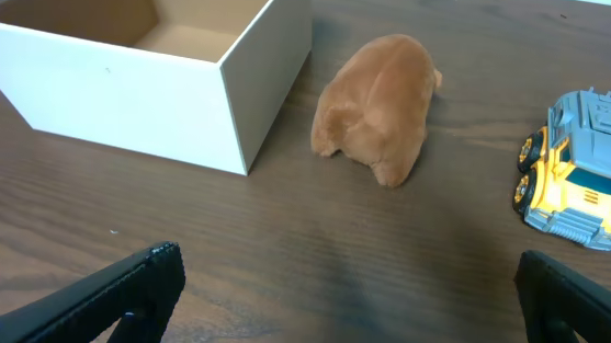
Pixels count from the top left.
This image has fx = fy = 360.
For the brown plush toy to get to the yellow-and-blue toy truck, it must be dragged across the image to the right.
In image terms, the vertical direction the brown plush toy must move to reach the yellow-and-blue toy truck is down.
